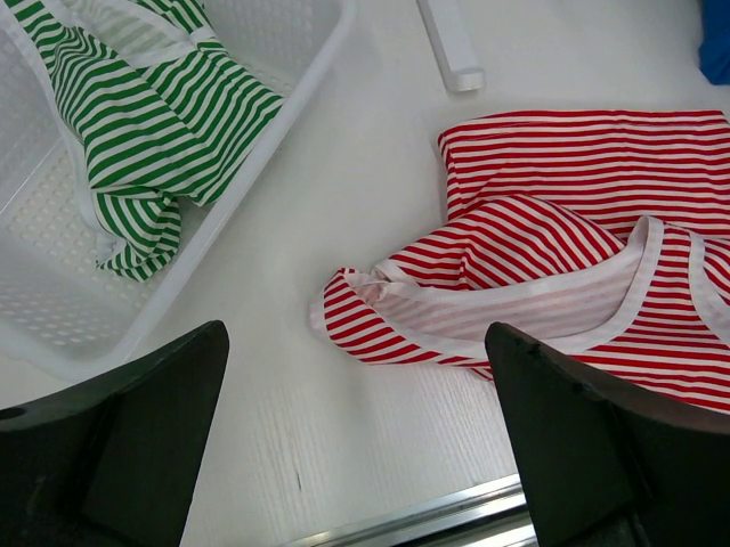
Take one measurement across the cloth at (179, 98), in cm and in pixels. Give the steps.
Physical span ≈ 14.2 cm
Edges: (67, 143), (247, 71)
Span in pixels = √((247 − 67)² + (143 − 71)²) = 194 px
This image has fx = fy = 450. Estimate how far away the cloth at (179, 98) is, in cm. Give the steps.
Depth = focal length × physical span ÷ span in pixels = 450 × 14.2 ÷ 194 = 32.9 cm
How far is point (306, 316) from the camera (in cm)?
38.2
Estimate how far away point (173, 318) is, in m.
0.38
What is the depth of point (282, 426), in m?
0.36
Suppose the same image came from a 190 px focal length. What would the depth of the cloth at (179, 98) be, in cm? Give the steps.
Depth = focal length × physical span ÷ span in pixels = 190 × 14.2 ÷ 194 = 13.9 cm
